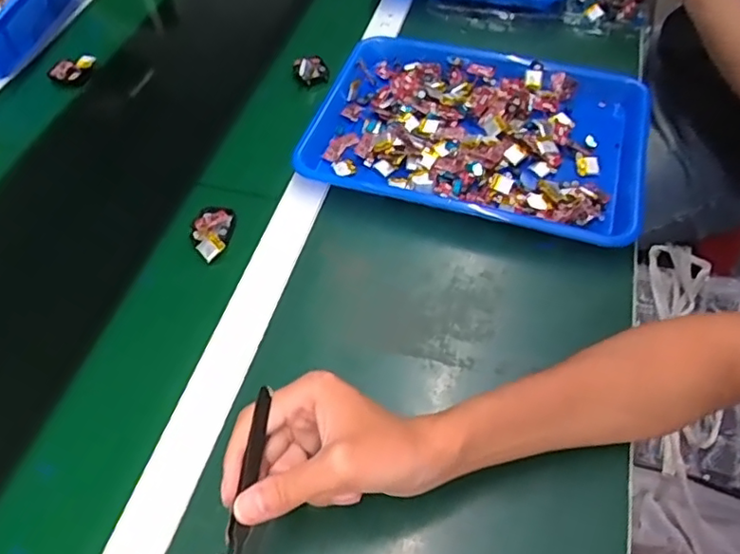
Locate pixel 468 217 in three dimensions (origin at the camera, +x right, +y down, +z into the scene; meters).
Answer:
(0.090, -0.055, 0.547)

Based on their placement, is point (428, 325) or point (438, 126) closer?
point (428, 325)

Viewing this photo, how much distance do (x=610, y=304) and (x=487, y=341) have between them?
0.11 meters

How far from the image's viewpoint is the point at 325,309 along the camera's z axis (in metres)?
0.50

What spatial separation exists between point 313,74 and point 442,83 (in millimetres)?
154

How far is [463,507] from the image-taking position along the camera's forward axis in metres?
0.41

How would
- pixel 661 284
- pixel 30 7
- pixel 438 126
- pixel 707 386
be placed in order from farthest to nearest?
pixel 661 284 > pixel 30 7 > pixel 438 126 > pixel 707 386

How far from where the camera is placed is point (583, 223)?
0.54m

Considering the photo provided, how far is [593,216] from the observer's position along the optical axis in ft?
1.77

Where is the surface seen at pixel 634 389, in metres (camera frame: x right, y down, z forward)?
(0.181, 0.077, 0.407)

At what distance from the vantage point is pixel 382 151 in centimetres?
60.2

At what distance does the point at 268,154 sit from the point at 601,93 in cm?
37.2

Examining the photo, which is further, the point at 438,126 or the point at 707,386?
the point at 438,126

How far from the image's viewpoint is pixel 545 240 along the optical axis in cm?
54.1

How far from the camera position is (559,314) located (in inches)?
19.87

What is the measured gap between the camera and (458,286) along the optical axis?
0.52m

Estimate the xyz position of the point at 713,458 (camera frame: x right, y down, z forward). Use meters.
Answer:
(0.409, 0.216, 0.708)

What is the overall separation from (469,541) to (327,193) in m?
0.33

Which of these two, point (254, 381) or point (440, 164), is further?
point (440, 164)

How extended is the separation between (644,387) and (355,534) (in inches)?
8.74

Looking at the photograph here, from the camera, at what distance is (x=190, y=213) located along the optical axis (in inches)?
22.77

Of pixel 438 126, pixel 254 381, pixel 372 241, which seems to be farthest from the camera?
pixel 438 126

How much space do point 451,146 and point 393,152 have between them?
63 mm
